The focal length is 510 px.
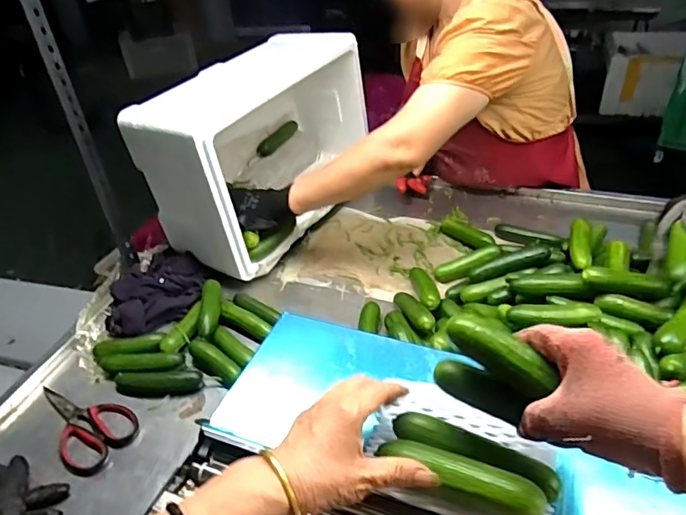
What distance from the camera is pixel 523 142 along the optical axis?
39.22 inches

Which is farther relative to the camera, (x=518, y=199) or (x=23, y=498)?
(x=518, y=199)

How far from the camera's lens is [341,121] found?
1091 mm

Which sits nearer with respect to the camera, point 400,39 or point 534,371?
point 534,371

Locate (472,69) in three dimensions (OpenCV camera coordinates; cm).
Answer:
(20.7, -30.1, 81.7)

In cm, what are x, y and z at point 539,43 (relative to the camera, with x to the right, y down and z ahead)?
(33.3, -36.3, 86.5)

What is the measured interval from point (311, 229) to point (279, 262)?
0.113 m

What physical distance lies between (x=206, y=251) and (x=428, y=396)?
55.3 cm

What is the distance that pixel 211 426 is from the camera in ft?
1.636

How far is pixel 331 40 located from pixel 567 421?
2.849ft

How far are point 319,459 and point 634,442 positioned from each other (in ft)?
0.660

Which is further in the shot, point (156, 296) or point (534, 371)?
point (156, 296)

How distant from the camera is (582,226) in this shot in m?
0.862

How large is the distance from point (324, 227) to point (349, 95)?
0.281 m

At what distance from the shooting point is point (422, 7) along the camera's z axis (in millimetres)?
1131

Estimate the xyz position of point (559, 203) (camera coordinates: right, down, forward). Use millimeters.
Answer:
(449, -112, 1058)

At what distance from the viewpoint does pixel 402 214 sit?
43.73 inches

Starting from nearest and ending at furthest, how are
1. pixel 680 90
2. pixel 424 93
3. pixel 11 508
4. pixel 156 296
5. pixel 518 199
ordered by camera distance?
pixel 11 508, pixel 424 93, pixel 156 296, pixel 518 199, pixel 680 90

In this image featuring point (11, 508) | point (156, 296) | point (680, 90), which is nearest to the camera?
point (11, 508)

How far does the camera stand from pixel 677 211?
2.245ft

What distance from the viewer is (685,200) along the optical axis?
2.253 feet

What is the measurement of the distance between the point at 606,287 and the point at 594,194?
49.9 cm

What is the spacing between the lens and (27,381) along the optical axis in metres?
0.779
